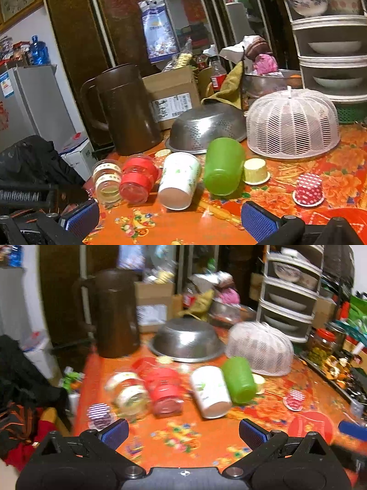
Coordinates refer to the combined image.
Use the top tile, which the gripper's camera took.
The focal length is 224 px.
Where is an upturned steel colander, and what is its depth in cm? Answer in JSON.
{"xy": [208, 127], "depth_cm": 53.4}
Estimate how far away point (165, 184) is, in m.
0.341
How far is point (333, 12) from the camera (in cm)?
34.7
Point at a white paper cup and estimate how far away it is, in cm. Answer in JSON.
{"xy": [178, 180], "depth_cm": 33.8}
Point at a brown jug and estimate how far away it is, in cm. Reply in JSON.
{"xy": [125, 111], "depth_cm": 62.0}
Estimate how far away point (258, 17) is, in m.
1.014
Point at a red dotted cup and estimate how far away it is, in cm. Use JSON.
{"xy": [308, 190], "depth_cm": 25.6}
